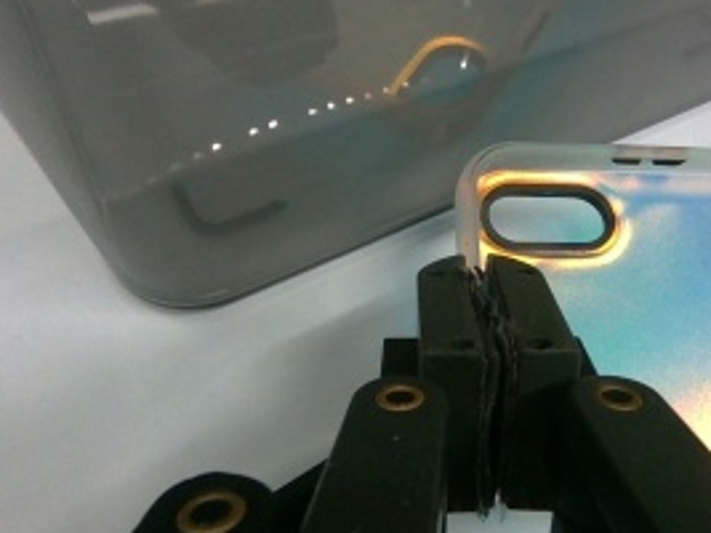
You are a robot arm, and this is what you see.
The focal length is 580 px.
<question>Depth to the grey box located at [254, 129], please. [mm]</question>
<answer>~97 mm.</answer>
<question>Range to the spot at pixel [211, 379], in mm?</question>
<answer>~126 mm.</answer>
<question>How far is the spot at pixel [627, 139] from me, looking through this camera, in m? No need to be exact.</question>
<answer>~0.17 m.</answer>
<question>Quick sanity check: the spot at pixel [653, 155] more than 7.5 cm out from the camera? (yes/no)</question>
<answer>Yes.</answer>
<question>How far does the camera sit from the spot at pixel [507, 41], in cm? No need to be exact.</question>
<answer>~11 cm.</answer>
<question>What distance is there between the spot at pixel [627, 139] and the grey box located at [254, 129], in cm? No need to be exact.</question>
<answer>~12 cm.</answer>
